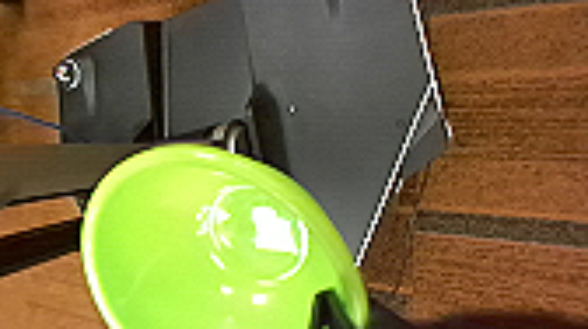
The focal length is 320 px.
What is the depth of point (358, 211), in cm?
38.9
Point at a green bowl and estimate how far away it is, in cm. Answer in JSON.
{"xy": [218, 236], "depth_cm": 16.3}
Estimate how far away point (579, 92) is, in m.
0.57
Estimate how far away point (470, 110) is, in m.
0.63
